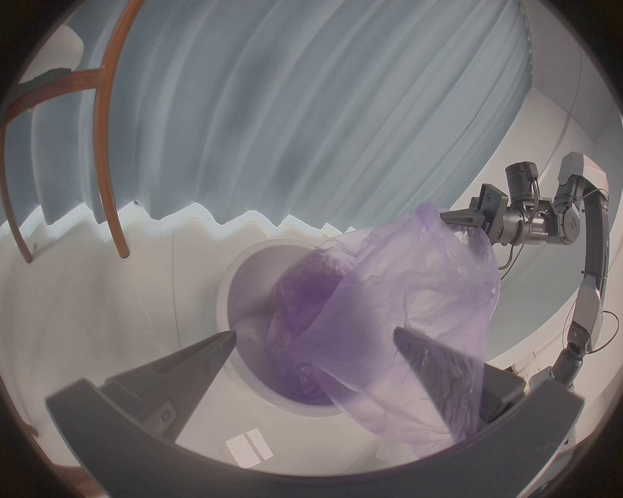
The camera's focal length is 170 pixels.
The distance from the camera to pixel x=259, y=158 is 17.2 inches.
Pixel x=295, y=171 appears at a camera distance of 20.3 inches.
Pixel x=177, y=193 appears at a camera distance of 15.2 inches.
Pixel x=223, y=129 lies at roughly 13.7 inches from the camera.
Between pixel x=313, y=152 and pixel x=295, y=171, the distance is 3.4 inches.
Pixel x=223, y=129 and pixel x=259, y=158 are 5.0 inches apart.
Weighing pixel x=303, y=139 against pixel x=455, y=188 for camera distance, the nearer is pixel x=303, y=139.
